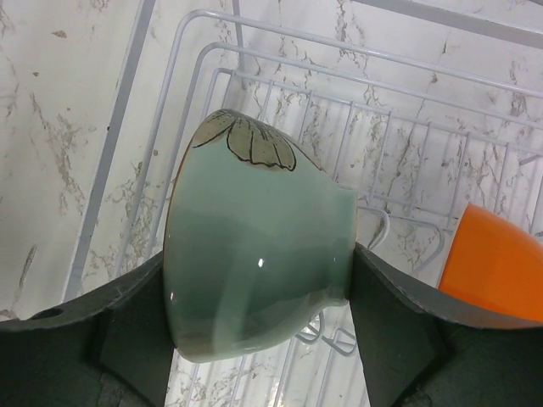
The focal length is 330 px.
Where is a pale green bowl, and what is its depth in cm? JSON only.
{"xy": [259, 239], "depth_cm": 10.8}
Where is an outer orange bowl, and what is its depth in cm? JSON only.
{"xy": [493, 271], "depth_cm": 14.8}
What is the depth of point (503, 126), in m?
0.264
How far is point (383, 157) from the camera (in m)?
0.263
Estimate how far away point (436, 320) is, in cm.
6.8
